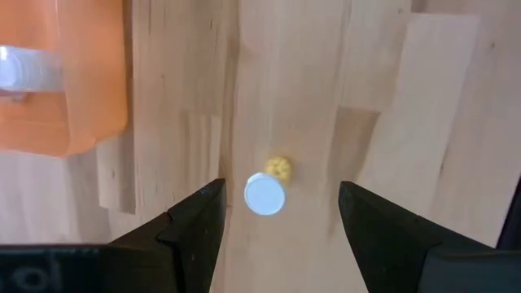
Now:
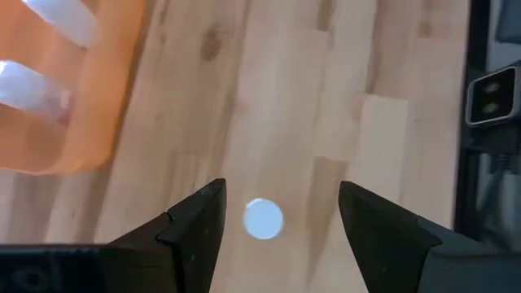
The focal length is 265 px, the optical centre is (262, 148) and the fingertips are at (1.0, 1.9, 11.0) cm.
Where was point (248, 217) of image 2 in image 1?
[250, 195]
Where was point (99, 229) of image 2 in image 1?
[137, 189]
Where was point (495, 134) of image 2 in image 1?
out of view
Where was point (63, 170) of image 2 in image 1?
[78, 151]
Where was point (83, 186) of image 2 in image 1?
[114, 152]
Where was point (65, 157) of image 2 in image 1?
[74, 139]
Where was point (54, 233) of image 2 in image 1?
[104, 195]
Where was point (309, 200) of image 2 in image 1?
[330, 159]
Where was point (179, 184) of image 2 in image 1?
[195, 146]
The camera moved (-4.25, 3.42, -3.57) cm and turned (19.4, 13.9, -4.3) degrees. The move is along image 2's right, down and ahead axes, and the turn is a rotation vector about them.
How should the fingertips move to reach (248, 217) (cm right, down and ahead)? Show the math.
Same point in image 1: (250, 195)
Lens distortion: small
With the camera's turn undone = (250, 195) rotated by (-19.4, -13.9, 4.3) degrees = (169, 299)
Disparity in y = 299 - 217 = 82 px
Pixels from centre = 299 - 148 = 151 px
Depth = (focal length * move down - pixels from centre * move ahead) / disparity = (265 * 3.42 - 151 * (-3.57)) / 82 = (906.3 - (-539.07)) / 82 = 1445.37 / 82 = 17.6 cm
Right of the camera = (x - centre x) * depth / focal length = (248 - 262) * 17.6 / 265 = -0.9 cm
Down from the camera = (y - centre y) * depth / focal length = (217 - 148) * 17.6 / 265 = 4.6 cm
Offset = (right, down, depth) - fingertips = (-0.9, 4.6, 17.6) - (1.0, 1.9, 11.0) = (-1.9, 2.7, 6.6) cm
Between the fingers? no
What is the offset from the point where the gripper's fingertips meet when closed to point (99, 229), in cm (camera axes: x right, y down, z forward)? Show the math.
Same point in image 1: (137, 189)
Lens distortion: small
With the camera's turn undone = (137, 189) rotated by (-19.4, -13.9, 4.3) degrees = (14, 292)
Disparity in x = 14 - 99 = -85 px
Pixels from centre = 14 - 262 = -248 px
Depth = (focal length * move right - pixels from centre * move ahead) / disparity = (265 * (-4.25) - (-248) * (-3.57)) / (-85) = (-1126.25 - 885.36) / (-85) = -2011.61 / (-85) = 23.7 cm
Right of the camera ≈ -14.7 cm
Down from the camera ≈ 7.3 cm
Offset = (right, down, depth) - fingertips = (-14.7, 7.3, 23.7) - (1.0, 1.9, 11.0) = (-15.7, 5.4, 12.7) cm
Between the fingers? no
